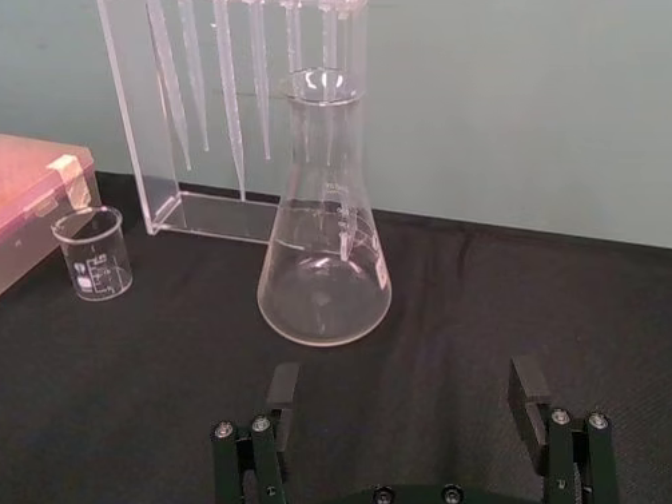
<question>Let me know the depth of the small plastic cup. I need it in cm. Answer in JSON.</question>
<answer>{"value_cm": 34}</answer>
<question>Let me know the length of the small plastic cup. I need it in cm. Answer in JSON.</question>
<answer>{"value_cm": 6}</answer>
